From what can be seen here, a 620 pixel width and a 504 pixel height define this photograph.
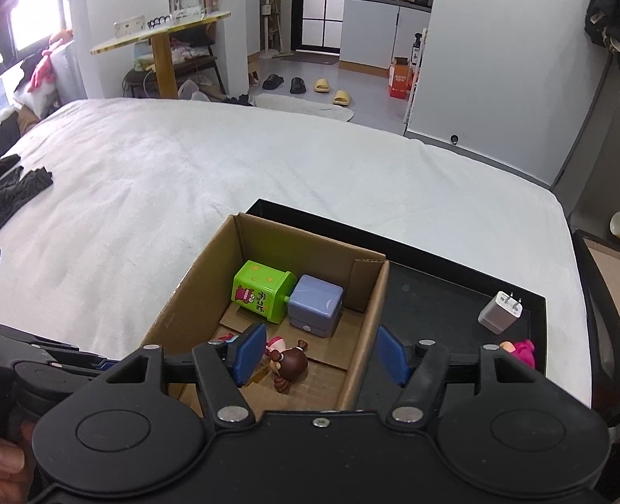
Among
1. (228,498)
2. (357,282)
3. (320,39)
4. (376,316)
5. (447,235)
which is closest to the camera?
(228,498)

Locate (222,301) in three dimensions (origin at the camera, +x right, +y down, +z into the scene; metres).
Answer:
(-0.087, 0.048, 0.283)

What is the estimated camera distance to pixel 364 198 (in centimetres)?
44.4

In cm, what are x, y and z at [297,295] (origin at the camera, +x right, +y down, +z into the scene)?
(-1.2, 3.9, 26.5)

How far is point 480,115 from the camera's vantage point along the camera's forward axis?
1187mm

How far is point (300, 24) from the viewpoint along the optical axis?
2496 millimetres

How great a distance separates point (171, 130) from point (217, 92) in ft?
3.780

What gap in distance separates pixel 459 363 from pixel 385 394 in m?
0.199

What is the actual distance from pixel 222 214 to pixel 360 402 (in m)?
0.302

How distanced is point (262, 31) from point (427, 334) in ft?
10.457

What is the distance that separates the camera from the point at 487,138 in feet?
4.094

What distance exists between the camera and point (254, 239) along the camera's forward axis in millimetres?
279

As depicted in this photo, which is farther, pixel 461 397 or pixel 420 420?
pixel 461 397

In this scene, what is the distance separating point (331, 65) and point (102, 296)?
9.012 ft

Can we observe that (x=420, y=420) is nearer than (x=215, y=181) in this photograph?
Yes

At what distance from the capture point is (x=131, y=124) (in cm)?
64.4

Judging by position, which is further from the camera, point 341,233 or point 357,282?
point 341,233

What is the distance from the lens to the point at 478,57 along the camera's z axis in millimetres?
990

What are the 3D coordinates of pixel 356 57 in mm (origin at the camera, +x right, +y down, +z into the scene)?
(391, -1718, 2195)

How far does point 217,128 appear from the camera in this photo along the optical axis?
23.49 inches

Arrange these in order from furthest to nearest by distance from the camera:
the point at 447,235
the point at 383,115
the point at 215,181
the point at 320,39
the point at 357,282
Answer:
the point at 320,39 → the point at 383,115 → the point at 215,181 → the point at 447,235 → the point at 357,282

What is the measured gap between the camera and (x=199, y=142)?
21.91 inches

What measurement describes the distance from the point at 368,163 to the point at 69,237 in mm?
542
